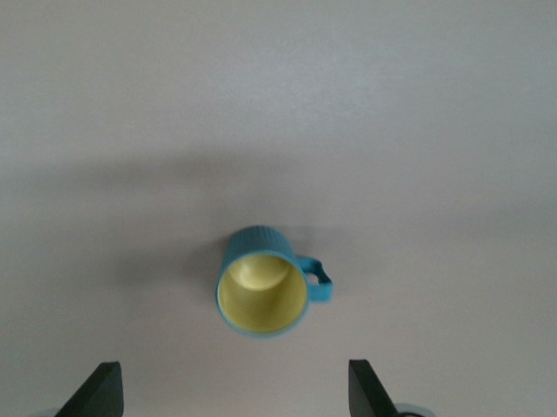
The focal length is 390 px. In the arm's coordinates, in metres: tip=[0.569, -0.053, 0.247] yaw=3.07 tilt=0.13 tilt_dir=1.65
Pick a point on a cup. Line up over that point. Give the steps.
Cup: pixel (264, 294)
Where the gripper would land: (242, 240)
Error right in the image ≈ 0.020 m
Error up in the image ≈ -0.076 m
Image right, in the arm's axes = (cos(yaw), sin(yaw)) = (cos(3.07), sin(3.07)) = (-0.997, 0.072)
Image up, in the arm's axes = (-sin(yaw), cos(yaw)) = (-0.072, -0.997)
Move = error right × image right + error up × image up = 0.020 × (-0.997, 0.072) + (-0.076) × (-0.072, -0.997) = (-0.014, 0.077) m
New position = tip + move = (0.569, -0.053) + (-0.014, 0.077) = (0.555, 0.024) m
Length of the move = √((-0.014)² + 0.077²) = 0.078 m
Lined up before the move (within 0.02 m)? 0.078 ≥ 0.02, so no
